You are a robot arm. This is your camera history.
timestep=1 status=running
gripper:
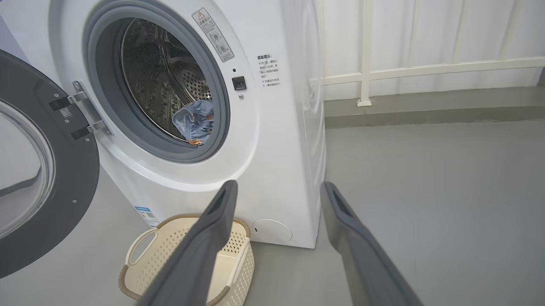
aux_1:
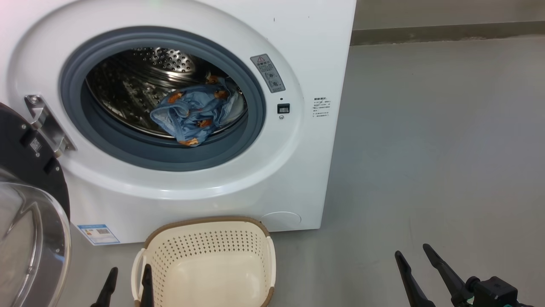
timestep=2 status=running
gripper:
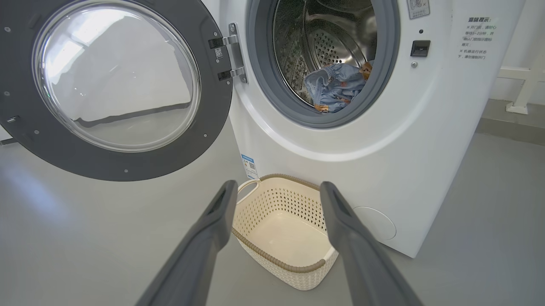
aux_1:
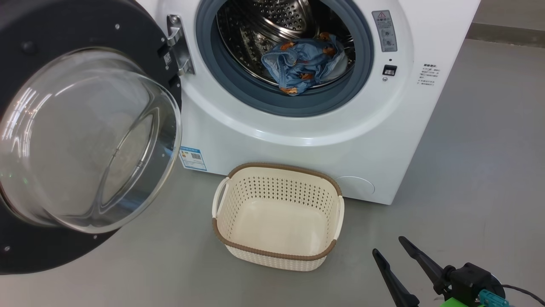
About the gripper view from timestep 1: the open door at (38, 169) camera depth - 0.394m
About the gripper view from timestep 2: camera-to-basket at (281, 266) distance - 0.367m
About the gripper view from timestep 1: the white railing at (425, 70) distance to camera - 0.954m
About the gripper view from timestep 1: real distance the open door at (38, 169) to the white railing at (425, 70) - 1.378m
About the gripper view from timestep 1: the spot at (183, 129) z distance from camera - 0.521m
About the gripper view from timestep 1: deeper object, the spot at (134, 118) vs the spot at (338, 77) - The spot at (338, 77)
